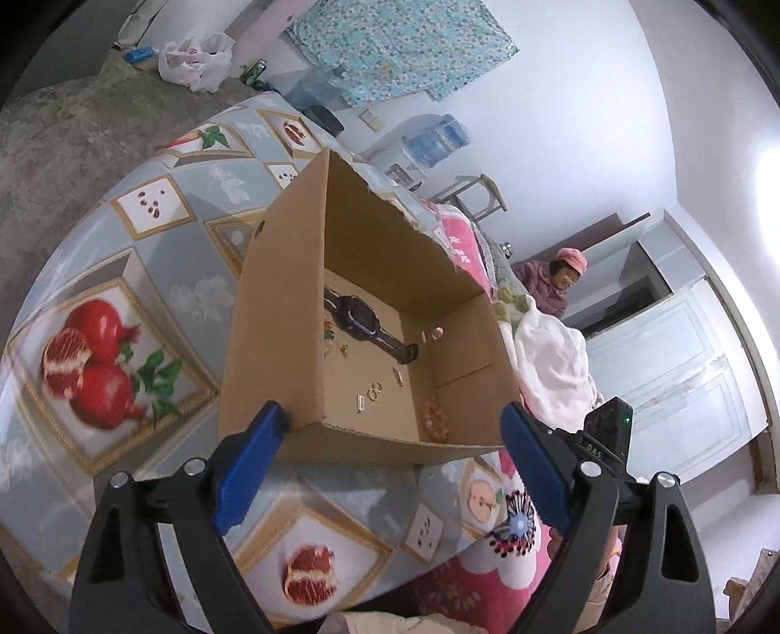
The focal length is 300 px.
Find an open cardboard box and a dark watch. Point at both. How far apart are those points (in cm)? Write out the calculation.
Open cardboard box: at (273, 342), depth ≈ 14.5 cm
Dark watch: at (363, 326), depth ≈ 31.5 cm
Difference across the image ≈ 3.3 cm
Depth difference = 31.5 − 14.5 = 17.0 cm
Straight-line distance = √(difference across the image² + depth difference²) = √(3.3² + 17.0²) = 17.3 cm
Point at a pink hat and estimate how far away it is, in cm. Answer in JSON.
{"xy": [574, 259], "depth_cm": 150.2}
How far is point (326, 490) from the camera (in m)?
0.210
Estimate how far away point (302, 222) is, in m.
0.172
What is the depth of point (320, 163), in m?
0.195
